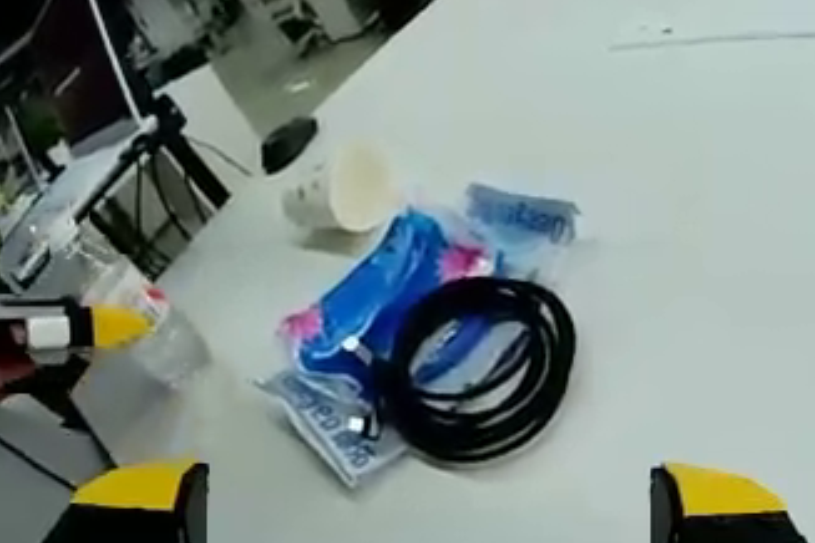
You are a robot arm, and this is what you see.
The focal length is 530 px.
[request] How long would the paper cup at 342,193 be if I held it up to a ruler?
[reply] around 9.4 cm
